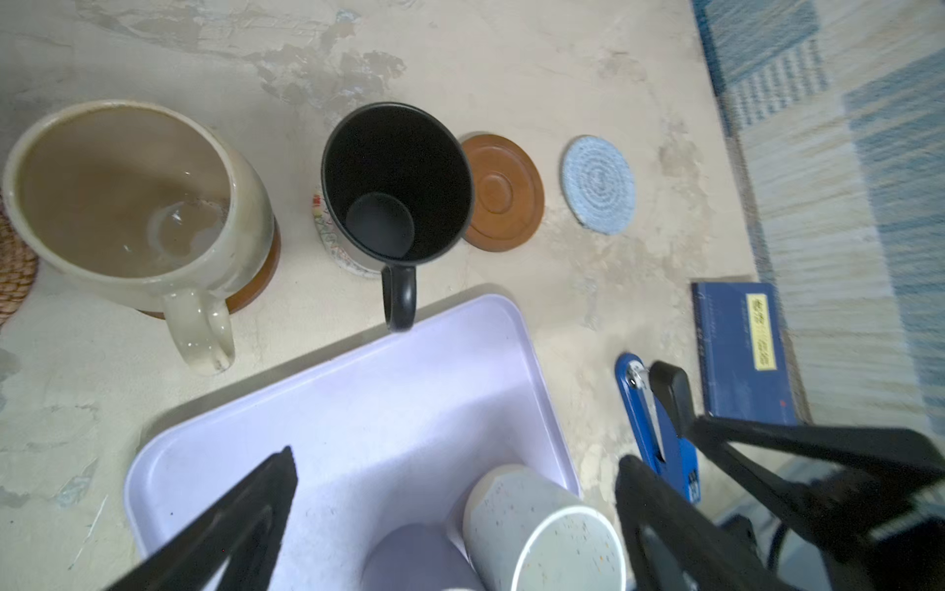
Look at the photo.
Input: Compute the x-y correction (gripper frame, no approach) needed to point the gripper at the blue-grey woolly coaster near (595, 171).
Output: The in-plane displacement from the gripper axis to the blue-grey woolly coaster near (595, 171) amounts to 6.2 inches to the right and 1.1 inches up.
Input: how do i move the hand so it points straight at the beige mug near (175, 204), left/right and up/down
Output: Just 7.5 inches to the left and 1.3 inches up.
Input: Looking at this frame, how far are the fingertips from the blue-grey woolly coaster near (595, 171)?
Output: roughly 14.3 inches
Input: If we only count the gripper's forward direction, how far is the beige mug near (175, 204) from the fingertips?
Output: Estimated 6.4 inches.
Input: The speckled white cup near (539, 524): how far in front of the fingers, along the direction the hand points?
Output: The speckled white cup near (539, 524): 2.2 inches.
